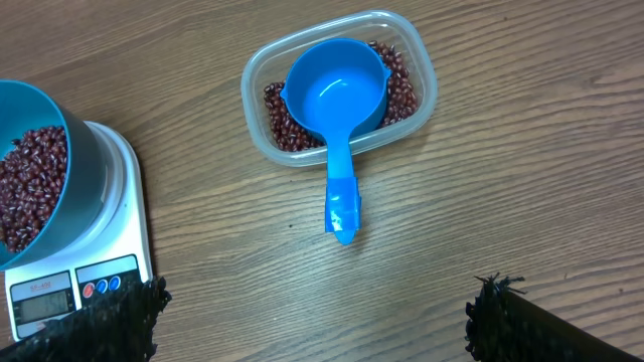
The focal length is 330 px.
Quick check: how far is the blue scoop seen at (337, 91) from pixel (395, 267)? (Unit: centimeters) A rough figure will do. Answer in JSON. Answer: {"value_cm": 18}
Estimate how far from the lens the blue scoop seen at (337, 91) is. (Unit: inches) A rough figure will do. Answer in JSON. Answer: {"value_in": 12}
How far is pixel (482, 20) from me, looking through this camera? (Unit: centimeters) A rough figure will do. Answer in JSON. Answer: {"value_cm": 34}
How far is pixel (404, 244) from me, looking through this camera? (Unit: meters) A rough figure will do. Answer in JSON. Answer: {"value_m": 0.31}
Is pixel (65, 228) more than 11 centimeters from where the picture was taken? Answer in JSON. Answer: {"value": true}
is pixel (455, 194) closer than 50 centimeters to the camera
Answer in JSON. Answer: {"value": true}
